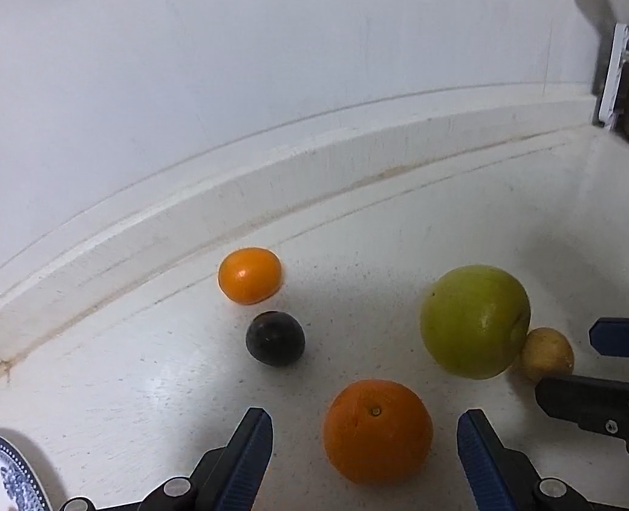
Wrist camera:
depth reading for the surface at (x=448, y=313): 134 mm
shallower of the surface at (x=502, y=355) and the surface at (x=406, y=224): The surface at (x=502, y=355)
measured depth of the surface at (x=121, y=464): 141 mm
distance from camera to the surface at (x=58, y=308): 214 mm
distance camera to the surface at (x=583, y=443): 113 mm
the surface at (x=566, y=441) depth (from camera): 116 mm
